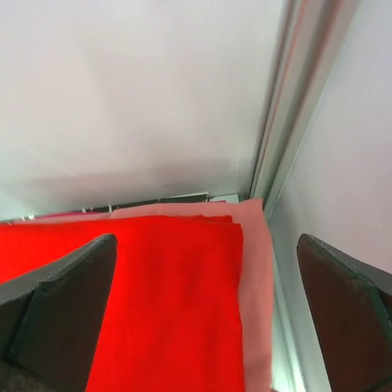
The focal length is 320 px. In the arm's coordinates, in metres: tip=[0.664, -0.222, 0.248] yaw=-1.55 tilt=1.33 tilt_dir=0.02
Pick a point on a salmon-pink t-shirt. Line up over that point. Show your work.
Salmon-pink t-shirt: at (257, 296)
Spot straight below the gripper: (208, 285)
Error right in the picture ≈ 0.040 m
Error up in the picture ≈ -0.002 m
Picture right, in the arm's axes = (cos(yaw), sin(yaw)) = (cos(-1.55), sin(-1.55)) = (0.021, -1.000)
Picture up, in the arm's axes = (-sin(yaw), cos(yaw)) = (1.000, 0.021)
Move = error right * picture right + error up * picture up = 0.040 * (0.021, -1.000) + (-0.002) * (1.000, 0.021) = (-0.001, -0.040) m
Target = tip + move = (0.664, -0.222) + (-0.001, -0.040) = (0.663, -0.262) m
Distance to move = sqrt((-0.001)^2 + (-0.040)^2) = 0.040 m
Lined up already (within 0.02 m)? 0.040 >= 0.02, so no
